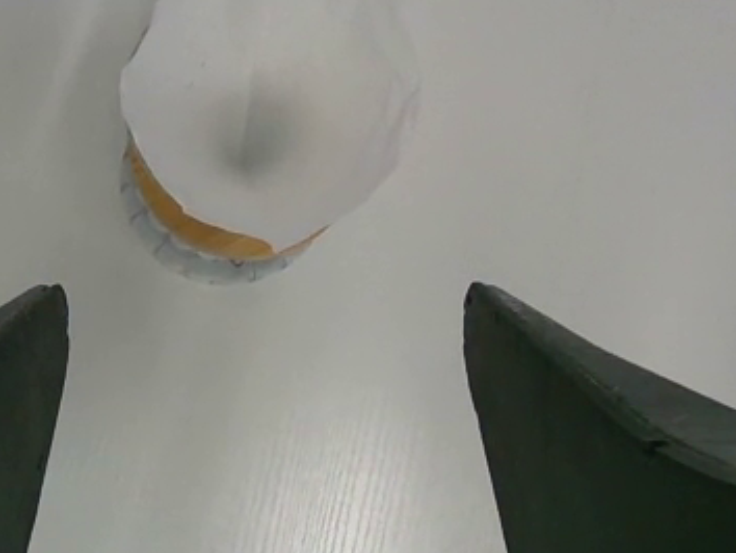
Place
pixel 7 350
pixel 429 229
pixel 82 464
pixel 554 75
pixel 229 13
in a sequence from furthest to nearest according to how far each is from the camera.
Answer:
1. pixel 554 75
2. pixel 429 229
3. pixel 82 464
4. pixel 229 13
5. pixel 7 350

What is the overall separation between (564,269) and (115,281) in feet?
0.809

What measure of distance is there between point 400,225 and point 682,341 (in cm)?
17.2

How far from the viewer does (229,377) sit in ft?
1.384

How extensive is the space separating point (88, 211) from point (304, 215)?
205mm

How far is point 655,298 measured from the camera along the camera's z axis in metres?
0.481

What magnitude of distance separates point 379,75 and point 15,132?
233 millimetres

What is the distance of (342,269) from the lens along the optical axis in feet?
1.452

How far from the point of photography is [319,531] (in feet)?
1.386

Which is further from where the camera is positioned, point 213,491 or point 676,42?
point 676,42

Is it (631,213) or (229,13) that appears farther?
(631,213)

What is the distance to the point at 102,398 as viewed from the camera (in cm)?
40.7

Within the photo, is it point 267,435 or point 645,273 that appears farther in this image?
point 645,273

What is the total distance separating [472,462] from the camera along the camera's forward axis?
1.458ft

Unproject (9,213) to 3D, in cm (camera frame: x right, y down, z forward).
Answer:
(-18.8, -3.3, 40.7)

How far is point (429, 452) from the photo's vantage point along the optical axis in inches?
17.32

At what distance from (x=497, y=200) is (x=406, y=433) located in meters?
0.139

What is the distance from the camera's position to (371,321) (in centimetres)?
44.2

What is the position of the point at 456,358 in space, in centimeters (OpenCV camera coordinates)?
(4.6, 4.3, 45.0)

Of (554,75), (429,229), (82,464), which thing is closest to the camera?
(82,464)

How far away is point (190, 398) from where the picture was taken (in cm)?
41.6

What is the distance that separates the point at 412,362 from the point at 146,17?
241 millimetres

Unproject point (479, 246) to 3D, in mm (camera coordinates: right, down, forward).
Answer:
(60, -17, 461)
